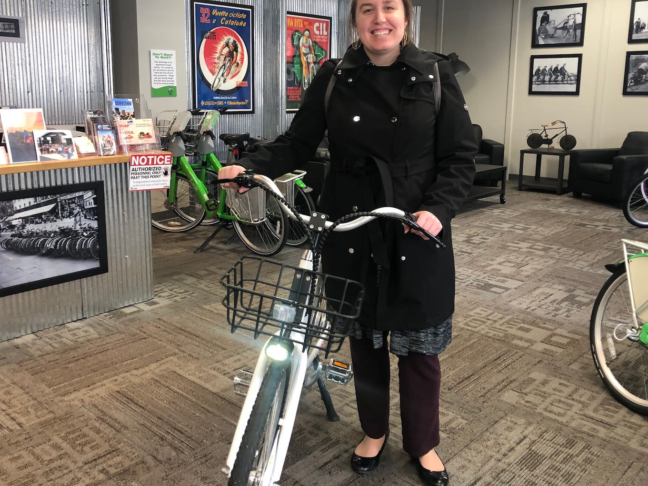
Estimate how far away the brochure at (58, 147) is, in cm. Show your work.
Opposite edges: (35, 145), (74, 145)
Real size ≈ 20.9 cm
Apparent size = 74 - 35 = 39 px
Focal length ≈ 590 px
Depth = focal length × real size / apparent size = 590 × 20.9 / 39 = 316.2 cm
